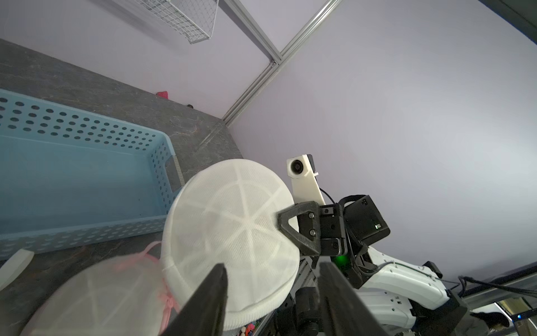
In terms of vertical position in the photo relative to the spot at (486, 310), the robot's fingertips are further up.
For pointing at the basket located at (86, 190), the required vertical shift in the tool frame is down.
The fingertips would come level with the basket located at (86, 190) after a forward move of 0.224 metres.
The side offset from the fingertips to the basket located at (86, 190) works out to 0.334 metres to the left.
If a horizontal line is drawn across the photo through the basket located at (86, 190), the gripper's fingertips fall below it.
